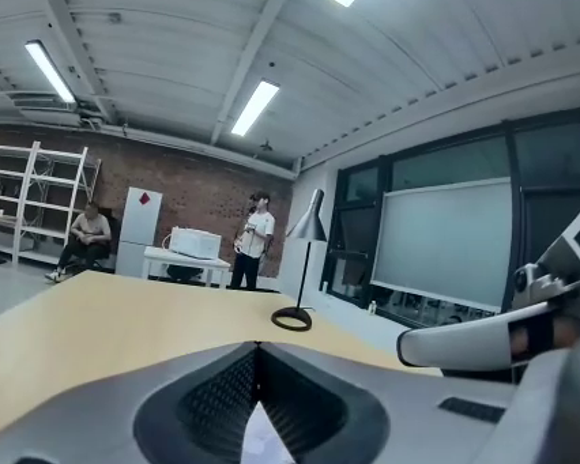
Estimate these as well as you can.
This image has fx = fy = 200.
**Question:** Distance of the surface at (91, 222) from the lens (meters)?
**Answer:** 2.104

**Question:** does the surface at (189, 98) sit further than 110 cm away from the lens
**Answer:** Yes.

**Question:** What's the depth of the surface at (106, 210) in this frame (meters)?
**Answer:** 2.528

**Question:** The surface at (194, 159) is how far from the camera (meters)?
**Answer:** 3.468

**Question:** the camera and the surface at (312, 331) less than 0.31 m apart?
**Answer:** No.

